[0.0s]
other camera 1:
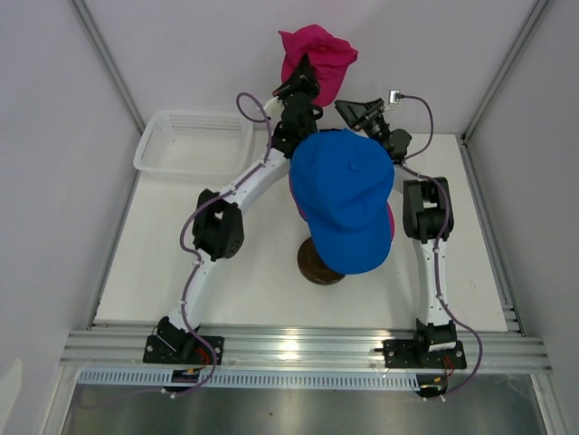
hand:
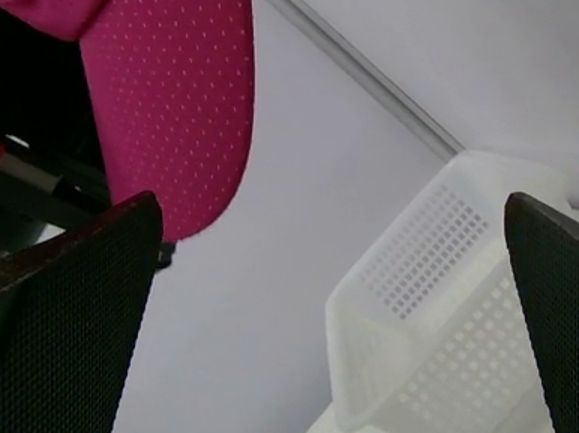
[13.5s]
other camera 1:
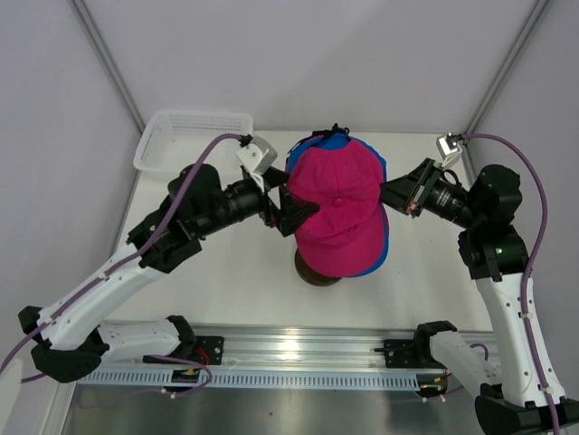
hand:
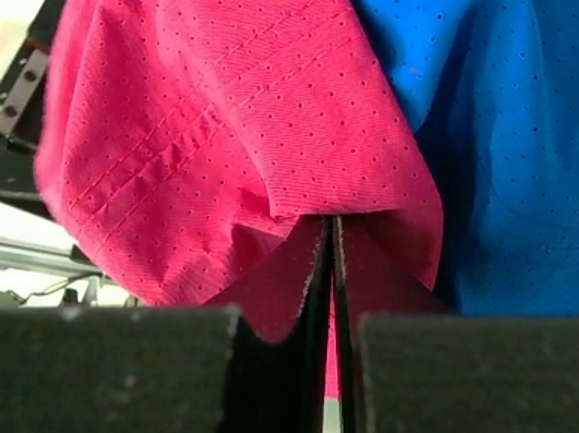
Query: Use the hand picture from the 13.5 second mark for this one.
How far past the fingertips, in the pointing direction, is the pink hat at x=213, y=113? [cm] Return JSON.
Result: {"result_cm": 0.6}
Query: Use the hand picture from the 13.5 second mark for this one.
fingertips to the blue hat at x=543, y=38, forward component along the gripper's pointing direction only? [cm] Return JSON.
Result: {"result_cm": 0.8}
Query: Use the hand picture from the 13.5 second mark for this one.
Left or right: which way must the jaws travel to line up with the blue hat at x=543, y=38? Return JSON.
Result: {"result": "right"}
